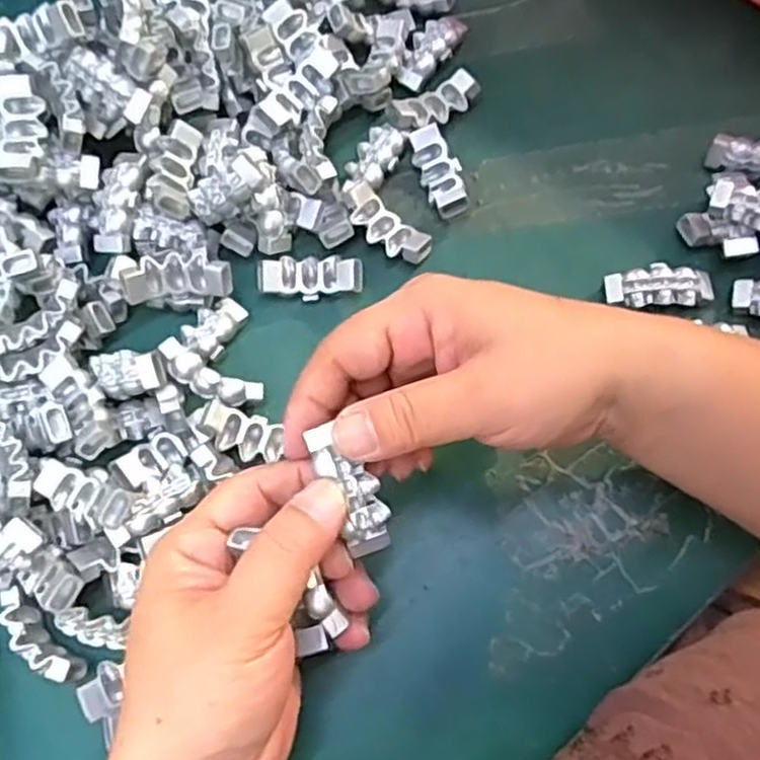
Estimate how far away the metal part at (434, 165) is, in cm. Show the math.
Edges: (419, 128), (459, 214)
True size ≈ 4.6 cm
Apparent size = √((459 − 419)² + (214 − 128)²) = 95 px
Focal length ≈ 740 px
Depth = focal length × true size / apparent size = 740 × 4.6 / 95 = 35.8 cm
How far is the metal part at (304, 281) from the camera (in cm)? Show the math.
Edges: (257, 278), (363, 278)
True size ≈ 4.9 cm
Apparent size = 363 − 257 = 106 px
Depth = focal length × true size / apparent size = 740 × 4.9 / 106 = 34.2 cm
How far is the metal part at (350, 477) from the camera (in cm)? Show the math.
Edges: (325, 423), (378, 551)
True size ≈ 4.7 cm
Apparent size = √((378 − 325)² + (551 − 423)²) = 139 px
Depth = focal length × true size / apparent size = 740 × 4.7 / 139 = 25.0 cm
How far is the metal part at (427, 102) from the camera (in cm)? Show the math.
Edges: (391, 124), (478, 83)
True size ≈ 4.8 cm
Apparent size = √((478 − 391)² + (124 − 83)²) = 96 px
Depth = focal length × true size / apparent size = 740 × 4.8 / 96 = 37.0 cm
